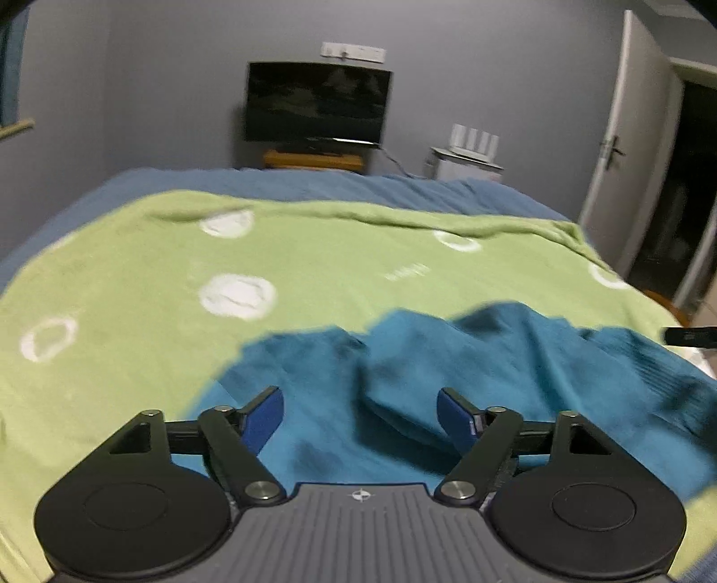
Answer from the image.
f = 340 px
Who's closer to the camera, the point at (377, 261) or the point at (299, 84)? the point at (377, 261)
Determine whether the point at (322, 33) is located at a distance greater than 0.9 m from the camera. yep
Distance from camera: which is greater, the point at (351, 44) or the point at (351, 265)? the point at (351, 44)
